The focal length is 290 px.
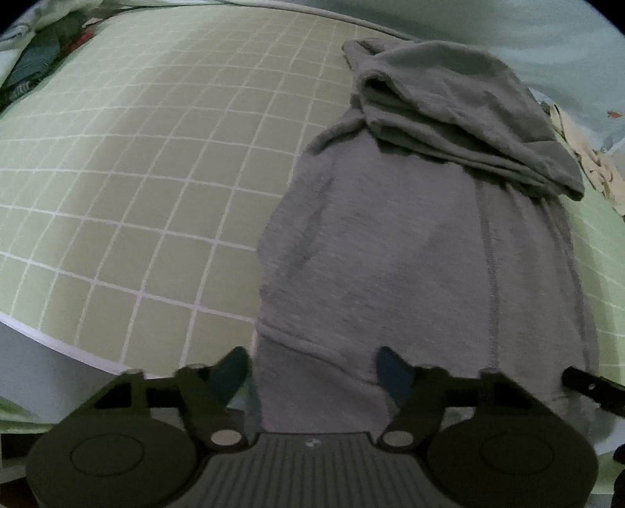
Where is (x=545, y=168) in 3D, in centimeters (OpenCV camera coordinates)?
(26.2, -13.1, 22.6)

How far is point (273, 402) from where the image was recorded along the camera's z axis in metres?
0.142

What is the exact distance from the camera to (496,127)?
0.230m

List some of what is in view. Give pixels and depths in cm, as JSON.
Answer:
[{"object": "green sheet", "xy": [137, 176], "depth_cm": 19.2}]

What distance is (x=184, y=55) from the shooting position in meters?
0.266

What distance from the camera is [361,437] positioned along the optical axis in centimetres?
6.1

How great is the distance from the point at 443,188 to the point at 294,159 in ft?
0.419

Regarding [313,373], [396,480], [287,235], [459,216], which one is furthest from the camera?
[459,216]

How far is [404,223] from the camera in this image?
19.0 cm

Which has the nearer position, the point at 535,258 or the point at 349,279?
the point at 349,279

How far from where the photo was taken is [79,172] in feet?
0.607

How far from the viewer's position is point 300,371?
0.476 ft

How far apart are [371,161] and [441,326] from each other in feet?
0.438

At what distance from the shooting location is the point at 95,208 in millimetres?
177

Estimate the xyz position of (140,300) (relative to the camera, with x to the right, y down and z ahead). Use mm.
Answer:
(-108, 9, 162)

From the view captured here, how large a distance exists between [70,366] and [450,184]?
31.9 centimetres

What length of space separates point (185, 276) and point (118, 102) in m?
0.240

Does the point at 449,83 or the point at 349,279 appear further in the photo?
the point at 449,83
